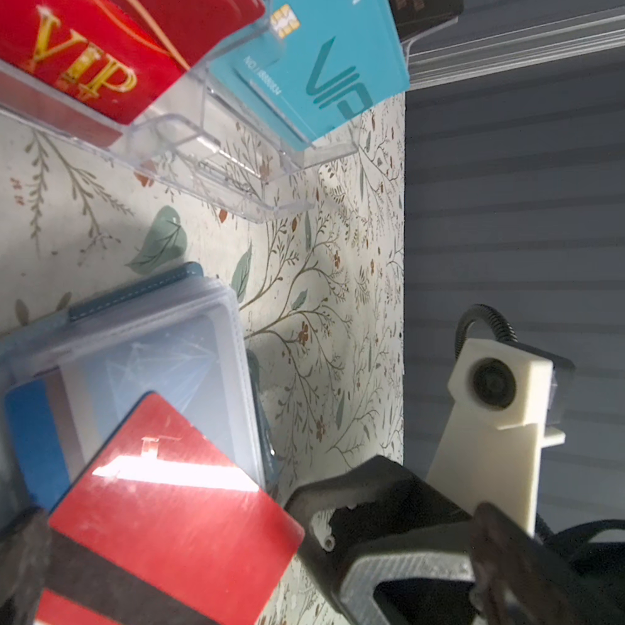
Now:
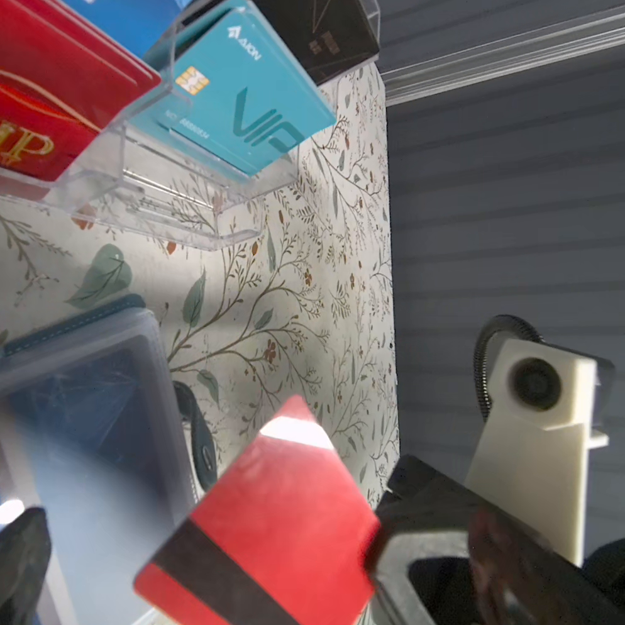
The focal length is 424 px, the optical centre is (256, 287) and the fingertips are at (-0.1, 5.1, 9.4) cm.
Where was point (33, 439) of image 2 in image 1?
[105, 413]
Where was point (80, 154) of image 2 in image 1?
[161, 95]
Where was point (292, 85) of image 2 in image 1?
[380, 39]
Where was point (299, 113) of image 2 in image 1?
[376, 74]
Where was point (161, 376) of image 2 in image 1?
[239, 351]
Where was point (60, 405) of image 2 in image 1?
[136, 377]
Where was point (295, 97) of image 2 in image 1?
[378, 54]
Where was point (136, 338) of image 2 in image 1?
[216, 308]
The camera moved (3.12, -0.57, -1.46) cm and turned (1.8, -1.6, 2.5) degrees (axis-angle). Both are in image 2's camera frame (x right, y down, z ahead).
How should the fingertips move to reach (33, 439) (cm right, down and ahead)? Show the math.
In image 1: (105, 413)
Lens distortion: small
Without the rotation = (105, 413) rotated by (-1.8, 1.6, -2.5) degrees = (123, 433)
Disparity in x = 123 - 33 = 90 px
Pixels from centre = 123 - 256 = -133 px
Depth = (focal length * move right - pixels from centre * move ahead) / disparity = (424 * 3.12 - (-133) * (-1.46)) / 90 = (1322.88 - 194.18) / 90 = 1128.7 / 90 = 12.5 cm
Right of the camera ≈ -6.6 cm
Down from the camera ≈ 4.2 cm
From the fingertips = (right, down, depth) - fingertips = (-6.6, 4.2, 12.5) - (-0.1, 5.1, 9.4) = (-6.5, -0.9, 3.1) cm
If I closed now, would that point be between the fingertips? no
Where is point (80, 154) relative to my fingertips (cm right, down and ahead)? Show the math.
In image 1: (161, 95)
Lens distortion: small
Without the rotation = (161, 95) rotated by (-1.8, 1.6, -2.5) degrees = (167, 116)
Disparity in x = 167 - 80 = 87 px
Pixels from centre = 167 - 256 = -89 px
Depth = (focal length * move right - pixels from centre * move ahead) / disparity = (424 * 3.12 - (-89) * (-1.46)) / 87 = (1322.88 - 129.94) / 87 = 1192.94 / 87 = 13.7 cm
Right of the camera ≈ -5.7 cm
Down from the camera ≈ -4.0 cm
From the fingertips = (right, down, depth) - fingertips = (-5.7, -4.0, 13.7) - (-0.1, 5.1, 9.4) = (-5.6, -9.1, 4.3) cm
If I closed now, would that point be between the fingertips? no
